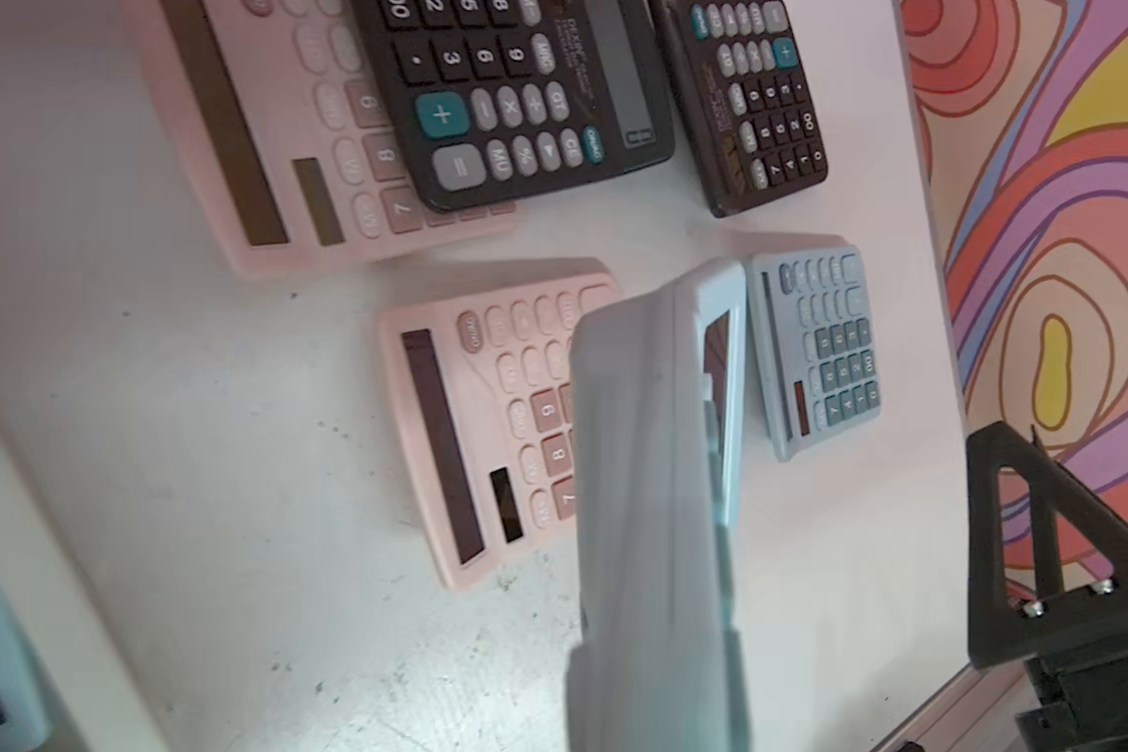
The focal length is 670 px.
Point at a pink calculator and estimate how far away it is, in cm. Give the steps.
Position in the image: (481, 350)
Opposite edges: (493, 291), (541, 544)
Apparent size = sqrt((541 - 493)^2 + (544 - 291)^2) = 258 px
Real size: about 11.9 cm
Distance from the camera = focal length * real size / apparent size = 670 * 11.9 / 258 = 30.9 cm
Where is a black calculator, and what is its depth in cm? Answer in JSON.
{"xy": [501, 19], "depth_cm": 31.8}
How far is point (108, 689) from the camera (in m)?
0.146
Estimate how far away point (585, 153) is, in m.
0.347
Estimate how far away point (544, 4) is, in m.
0.333
